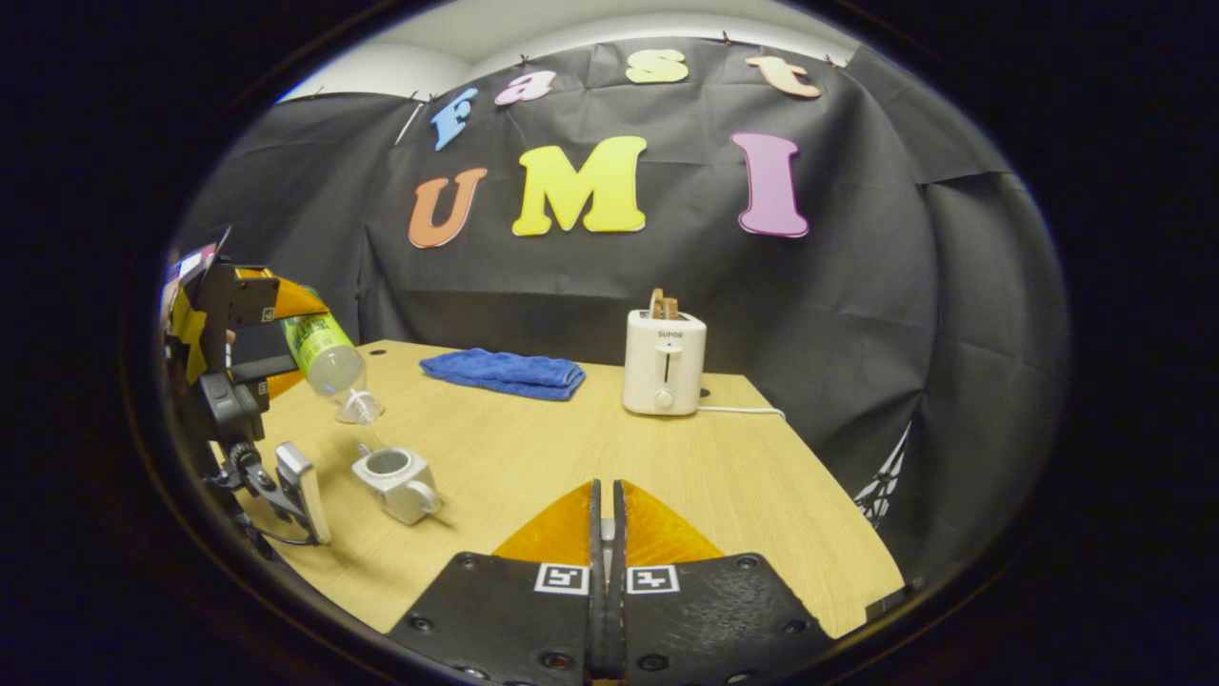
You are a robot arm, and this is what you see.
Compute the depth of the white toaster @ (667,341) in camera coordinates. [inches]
about 17.8 inches
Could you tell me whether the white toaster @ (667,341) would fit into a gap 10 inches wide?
yes
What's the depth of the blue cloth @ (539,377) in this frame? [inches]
about 22.7 inches
